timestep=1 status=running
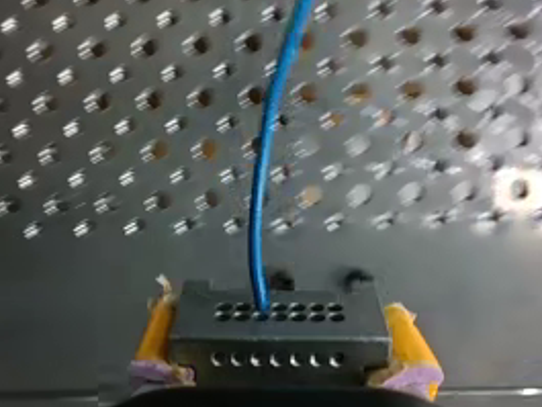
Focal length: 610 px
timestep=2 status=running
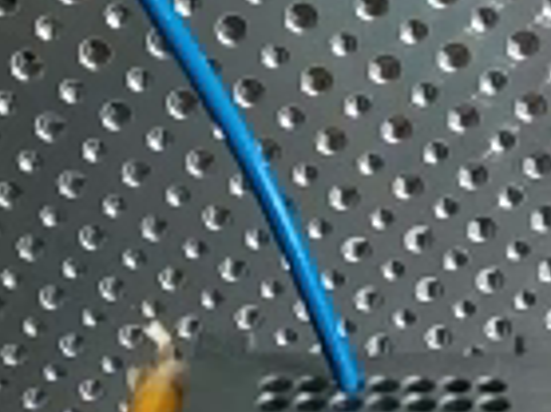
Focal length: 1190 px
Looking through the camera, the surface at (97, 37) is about 342 millimeters away.
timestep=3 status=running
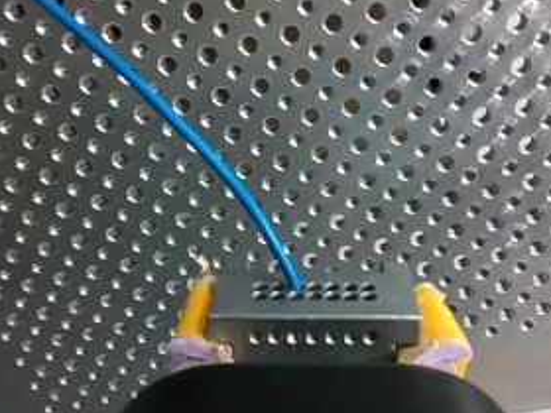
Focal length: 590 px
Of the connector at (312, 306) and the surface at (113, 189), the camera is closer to the connector at (312, 306).
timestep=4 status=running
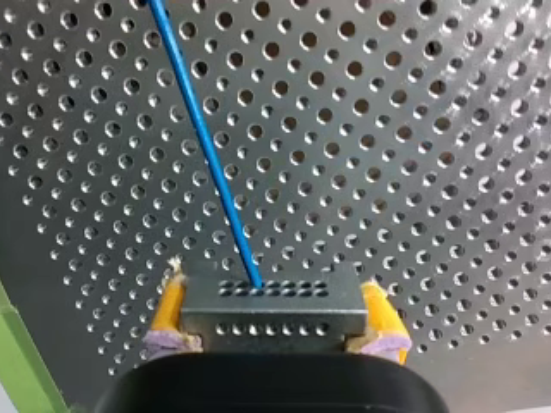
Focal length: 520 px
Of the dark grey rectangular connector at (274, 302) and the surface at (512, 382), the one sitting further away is the surface at (512, 382).
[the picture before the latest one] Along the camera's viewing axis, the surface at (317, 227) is 317 millimeters out.
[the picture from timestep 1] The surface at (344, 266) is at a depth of 242 millimeters.
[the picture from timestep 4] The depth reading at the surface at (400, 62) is 275 millimeters.
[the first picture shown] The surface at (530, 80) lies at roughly 234 millimeters from the camera.
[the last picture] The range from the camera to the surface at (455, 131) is 287 millimeters.
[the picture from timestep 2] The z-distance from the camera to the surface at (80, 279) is 388 millimeters.
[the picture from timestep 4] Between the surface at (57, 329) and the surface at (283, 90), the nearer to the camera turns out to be the surface at (283, 90).
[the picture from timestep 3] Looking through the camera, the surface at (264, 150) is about 300 millimeters away.
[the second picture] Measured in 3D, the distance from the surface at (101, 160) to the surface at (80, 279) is 45 millimeters.
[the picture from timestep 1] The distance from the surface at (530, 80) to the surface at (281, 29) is 96 millimeters.
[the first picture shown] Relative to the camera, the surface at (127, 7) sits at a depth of 237 millimeters.
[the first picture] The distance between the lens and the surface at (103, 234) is 245 millimeters.
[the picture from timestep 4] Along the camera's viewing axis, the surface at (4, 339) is 373 millimeters out.
